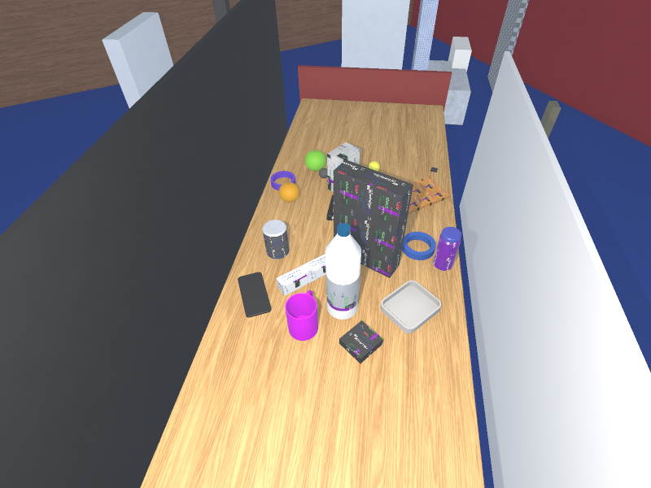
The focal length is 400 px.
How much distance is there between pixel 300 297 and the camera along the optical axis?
1046 millimetres

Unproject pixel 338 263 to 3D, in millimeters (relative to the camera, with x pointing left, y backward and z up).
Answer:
(-30, -933, -47)

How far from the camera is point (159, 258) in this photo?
0.997 meters

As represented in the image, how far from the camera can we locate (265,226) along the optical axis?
120.6 cm

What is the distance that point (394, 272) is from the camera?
1.212 m

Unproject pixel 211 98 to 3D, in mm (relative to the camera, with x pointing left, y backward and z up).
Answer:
(347, -1201, 441)

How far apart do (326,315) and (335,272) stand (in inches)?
7.94

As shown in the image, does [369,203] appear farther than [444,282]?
No

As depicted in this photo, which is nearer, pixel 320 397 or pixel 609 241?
pixel 320 397

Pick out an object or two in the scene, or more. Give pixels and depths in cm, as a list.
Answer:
- book (425, 194): 144.7 cm
- bottle (342, 273): 95.6 cm
- box (360, 342): 101.8 cm

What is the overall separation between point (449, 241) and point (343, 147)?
20.92 inches

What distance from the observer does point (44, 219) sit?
638mm

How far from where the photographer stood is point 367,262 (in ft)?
3.976

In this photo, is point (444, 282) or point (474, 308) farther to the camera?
point (474, 308)

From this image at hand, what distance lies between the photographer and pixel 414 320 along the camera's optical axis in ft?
3.569

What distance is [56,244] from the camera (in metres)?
0.668

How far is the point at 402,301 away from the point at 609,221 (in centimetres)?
183.5

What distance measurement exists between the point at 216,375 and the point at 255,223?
0.558 meters
